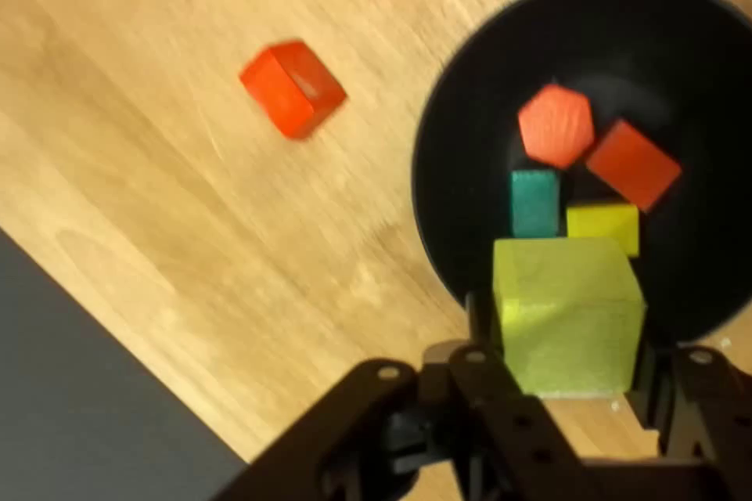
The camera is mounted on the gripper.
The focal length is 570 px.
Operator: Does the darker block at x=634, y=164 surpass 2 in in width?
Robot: no
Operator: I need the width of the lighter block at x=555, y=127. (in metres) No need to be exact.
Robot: about 0.04 m
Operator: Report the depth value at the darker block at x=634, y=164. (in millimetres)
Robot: about 272 mm
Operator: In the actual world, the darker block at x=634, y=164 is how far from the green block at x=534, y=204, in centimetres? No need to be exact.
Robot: about 5 cm
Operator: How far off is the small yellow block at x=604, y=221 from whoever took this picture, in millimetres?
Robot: about 290 mm
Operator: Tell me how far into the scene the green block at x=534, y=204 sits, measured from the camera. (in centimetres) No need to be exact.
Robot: about 29 cm
